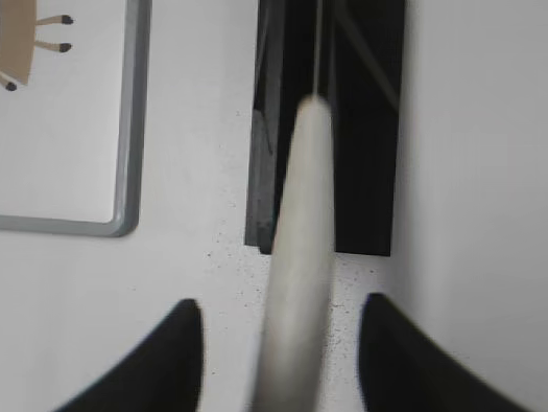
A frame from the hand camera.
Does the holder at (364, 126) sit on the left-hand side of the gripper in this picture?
no
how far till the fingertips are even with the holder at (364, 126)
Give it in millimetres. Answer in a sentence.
Looking down the gripper's axis, the fingertips are behind the holder at (364, 126) by 164 mm.
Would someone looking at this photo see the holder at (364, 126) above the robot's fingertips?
Yes.
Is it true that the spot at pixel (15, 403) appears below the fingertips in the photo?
Yes.
